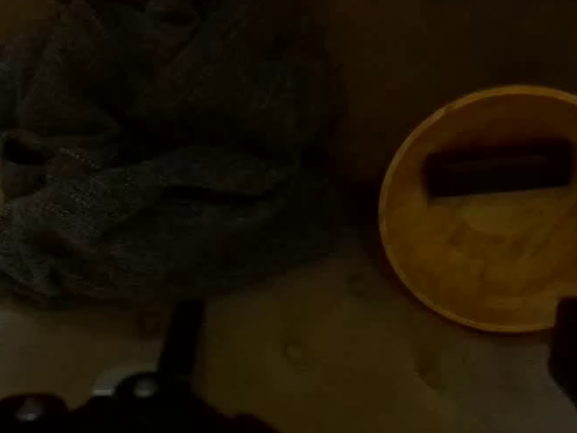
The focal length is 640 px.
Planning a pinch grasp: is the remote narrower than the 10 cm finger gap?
yes
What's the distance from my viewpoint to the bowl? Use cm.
roughly 80.9 cm
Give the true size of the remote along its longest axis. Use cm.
roughly 16.8 cm
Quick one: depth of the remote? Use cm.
roughly 75.2 cm
